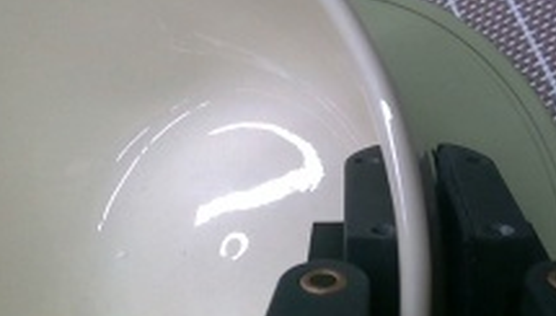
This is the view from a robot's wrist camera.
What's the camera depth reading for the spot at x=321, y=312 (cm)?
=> 6.5
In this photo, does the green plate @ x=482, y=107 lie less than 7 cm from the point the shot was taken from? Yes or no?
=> No
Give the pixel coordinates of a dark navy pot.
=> Not in this picture
